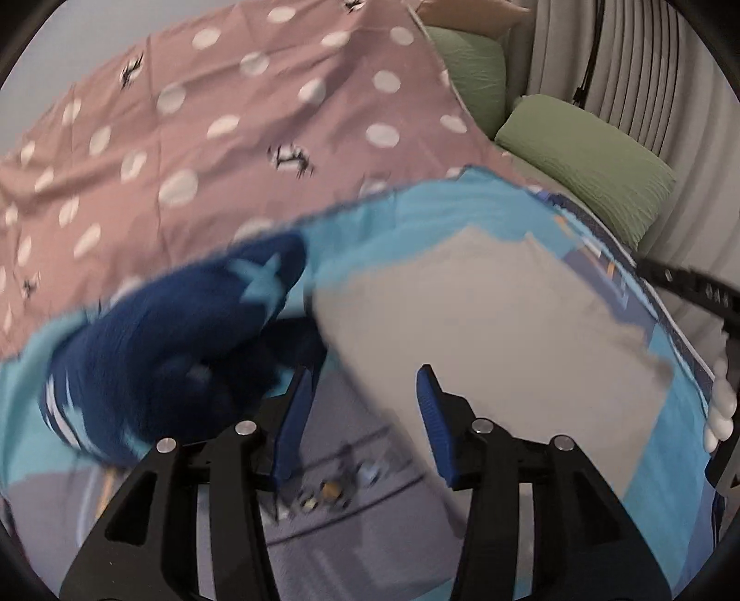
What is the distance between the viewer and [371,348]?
0.616ft

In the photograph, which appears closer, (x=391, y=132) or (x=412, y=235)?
(x=412, y=235)

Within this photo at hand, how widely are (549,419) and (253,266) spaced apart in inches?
8.49

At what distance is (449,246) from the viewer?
0.288 m

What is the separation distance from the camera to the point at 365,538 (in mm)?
112

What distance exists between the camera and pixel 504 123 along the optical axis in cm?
75.4

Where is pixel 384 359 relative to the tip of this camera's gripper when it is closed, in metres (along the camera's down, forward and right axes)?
(0.003, 0.050, 0.012)

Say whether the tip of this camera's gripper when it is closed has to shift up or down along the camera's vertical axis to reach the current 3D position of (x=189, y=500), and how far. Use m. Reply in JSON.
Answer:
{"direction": "down", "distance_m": 0.020}

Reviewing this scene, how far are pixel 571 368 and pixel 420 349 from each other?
114mm

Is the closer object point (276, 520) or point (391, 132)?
point (276, 520)

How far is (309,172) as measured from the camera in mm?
430

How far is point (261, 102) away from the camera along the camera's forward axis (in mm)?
449

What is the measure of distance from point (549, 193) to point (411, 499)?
546mm

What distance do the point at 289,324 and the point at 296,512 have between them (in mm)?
134

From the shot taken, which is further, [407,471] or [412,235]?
[412,235]

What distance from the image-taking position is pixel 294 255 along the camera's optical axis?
21.8 cm

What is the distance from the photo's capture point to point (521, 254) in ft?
0.814

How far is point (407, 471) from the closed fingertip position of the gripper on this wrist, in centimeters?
6.7

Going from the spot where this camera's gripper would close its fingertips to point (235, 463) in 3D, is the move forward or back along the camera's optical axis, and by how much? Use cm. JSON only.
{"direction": "back", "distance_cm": 7.3}

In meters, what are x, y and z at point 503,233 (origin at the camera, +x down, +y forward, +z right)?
(-0.087, 0.328, 0.176)

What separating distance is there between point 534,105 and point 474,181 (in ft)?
1.888

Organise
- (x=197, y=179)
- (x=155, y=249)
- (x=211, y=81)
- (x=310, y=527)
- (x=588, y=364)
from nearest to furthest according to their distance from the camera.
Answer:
(x=310, y=527), (x=588, y=364), (x=155, y=249), (x=197, y=179), (x=211, y=81)

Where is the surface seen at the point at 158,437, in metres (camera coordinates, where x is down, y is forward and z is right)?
(0.056, 0.083, -0.085)

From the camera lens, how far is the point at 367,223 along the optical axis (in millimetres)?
394

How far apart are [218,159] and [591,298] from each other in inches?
21.88

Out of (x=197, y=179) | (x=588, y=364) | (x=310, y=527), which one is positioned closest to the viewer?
(x=310, y=527)

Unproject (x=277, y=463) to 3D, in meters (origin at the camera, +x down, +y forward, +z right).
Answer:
(0.043, 0.064, -0.024)
